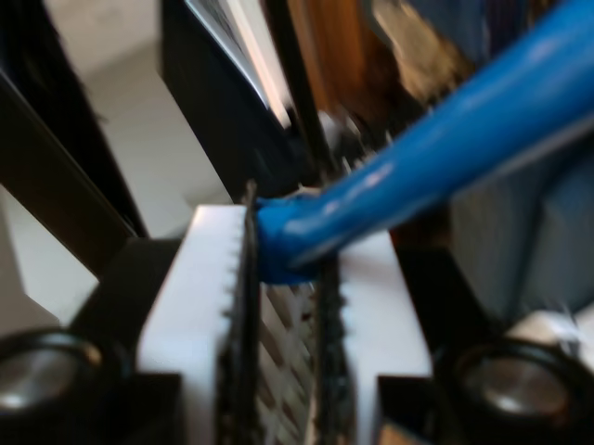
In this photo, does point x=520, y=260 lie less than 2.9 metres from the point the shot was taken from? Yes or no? yes
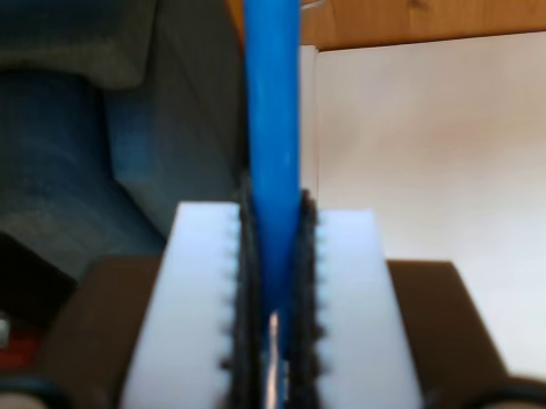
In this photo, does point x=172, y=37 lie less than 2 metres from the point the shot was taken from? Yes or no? yes
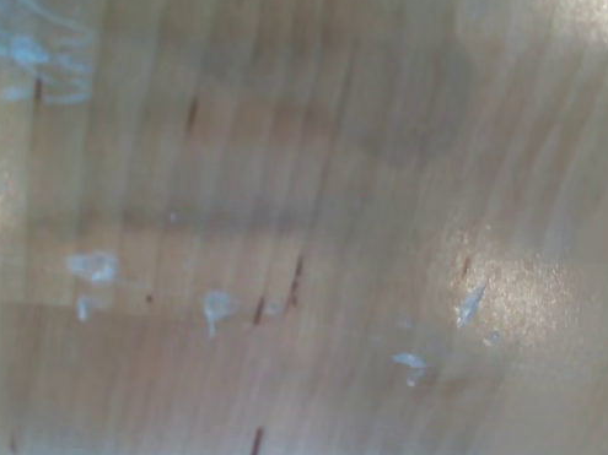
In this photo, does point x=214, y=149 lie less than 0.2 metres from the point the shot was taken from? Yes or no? yes
